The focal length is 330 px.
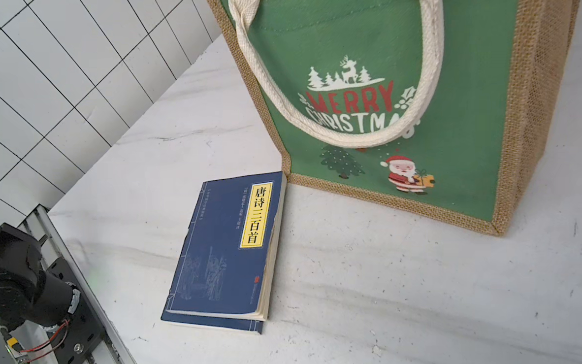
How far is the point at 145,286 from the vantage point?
431mm

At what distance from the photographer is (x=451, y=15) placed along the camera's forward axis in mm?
232

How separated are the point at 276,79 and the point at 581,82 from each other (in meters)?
0.346

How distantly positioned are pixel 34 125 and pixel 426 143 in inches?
27.00

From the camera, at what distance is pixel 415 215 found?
38.5 cm

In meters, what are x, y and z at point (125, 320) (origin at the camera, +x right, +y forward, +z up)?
(-0.223, 0.406, -0.174)

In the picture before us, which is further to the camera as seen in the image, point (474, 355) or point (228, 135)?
point (228, 135)

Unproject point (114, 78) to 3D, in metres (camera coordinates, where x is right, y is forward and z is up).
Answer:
(-0.388, 0.687, 0.212)

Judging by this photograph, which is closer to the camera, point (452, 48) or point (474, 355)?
point (452, 48)

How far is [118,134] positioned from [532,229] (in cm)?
74.7

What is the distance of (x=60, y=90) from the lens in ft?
2.006

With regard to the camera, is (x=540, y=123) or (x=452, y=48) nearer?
(x=452, y=48)

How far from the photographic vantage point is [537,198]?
0.360 meters

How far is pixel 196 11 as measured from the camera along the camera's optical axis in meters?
0.792

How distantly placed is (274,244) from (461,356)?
20.1cm

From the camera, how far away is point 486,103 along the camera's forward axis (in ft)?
0.871

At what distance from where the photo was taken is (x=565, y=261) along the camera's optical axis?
1.053 ft

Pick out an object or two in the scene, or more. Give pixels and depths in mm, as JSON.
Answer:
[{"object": "canvas bag", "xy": [386, 79], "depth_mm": 267}]
